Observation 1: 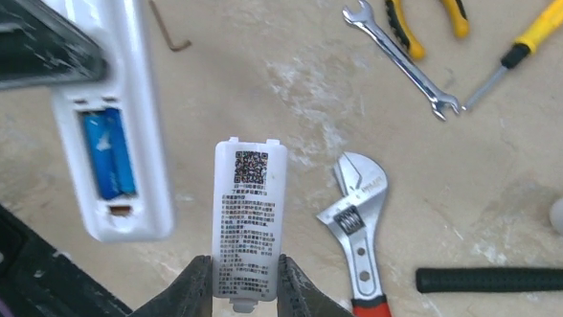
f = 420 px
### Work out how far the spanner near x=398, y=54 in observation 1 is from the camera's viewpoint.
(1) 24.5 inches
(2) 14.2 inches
2

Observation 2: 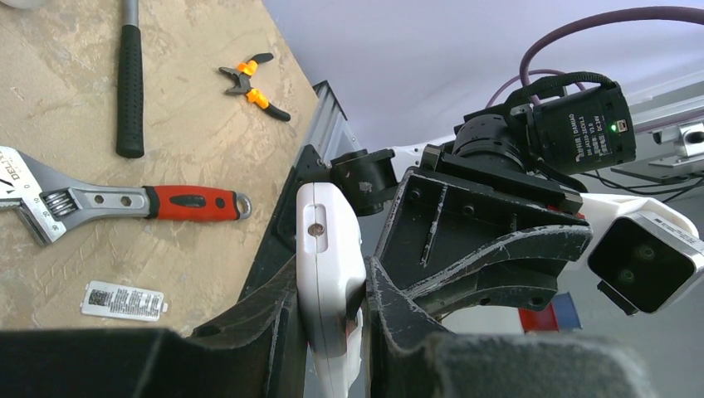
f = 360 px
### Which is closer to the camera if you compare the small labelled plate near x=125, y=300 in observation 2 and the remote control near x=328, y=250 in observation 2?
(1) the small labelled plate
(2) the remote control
2

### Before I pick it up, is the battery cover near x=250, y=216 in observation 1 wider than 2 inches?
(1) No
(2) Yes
1

